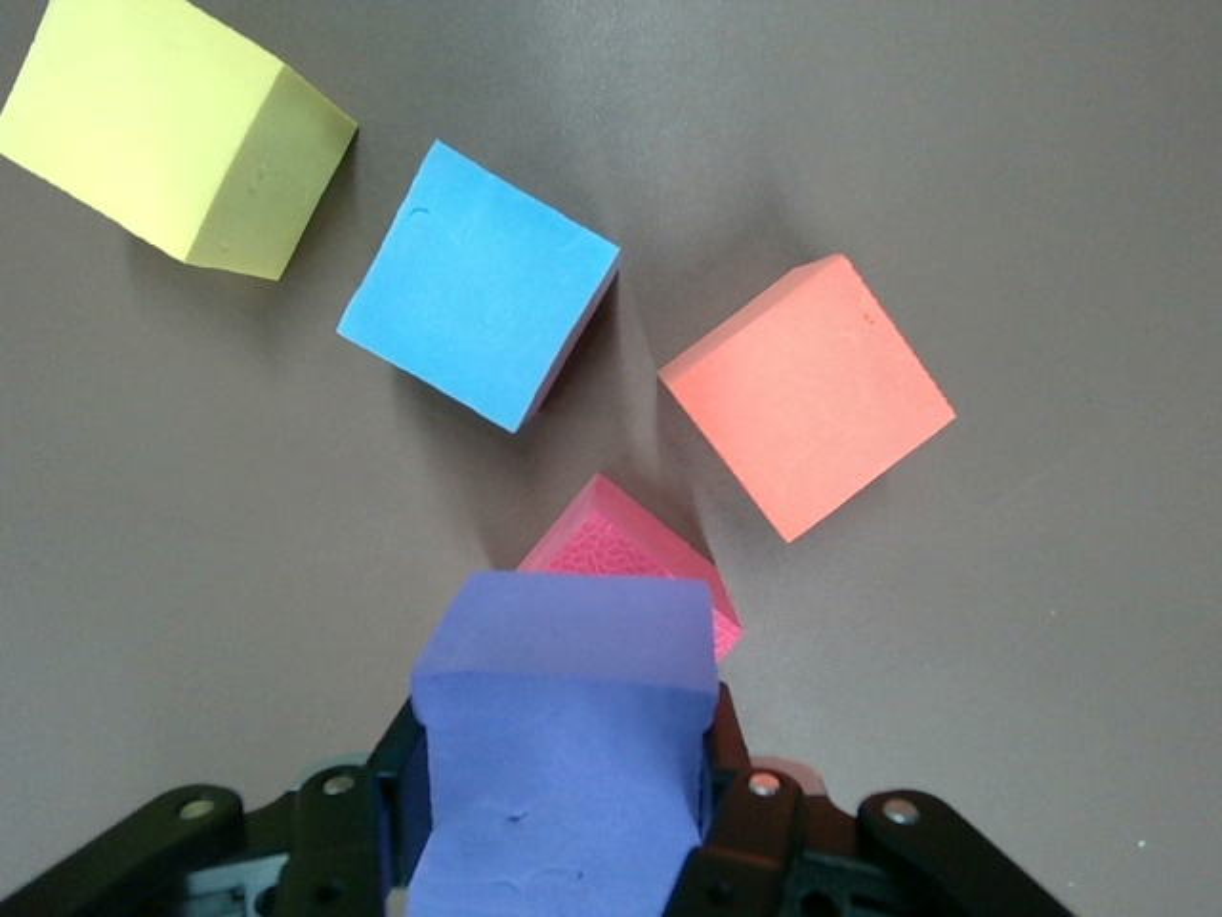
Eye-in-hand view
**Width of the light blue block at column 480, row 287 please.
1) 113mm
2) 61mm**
2) 61mm

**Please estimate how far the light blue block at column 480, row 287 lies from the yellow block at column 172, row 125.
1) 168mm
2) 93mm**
2) 93mm

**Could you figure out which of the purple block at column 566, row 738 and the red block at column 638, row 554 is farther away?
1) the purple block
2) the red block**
2) the red block

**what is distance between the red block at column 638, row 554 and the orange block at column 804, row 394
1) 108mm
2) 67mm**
2) 67mm

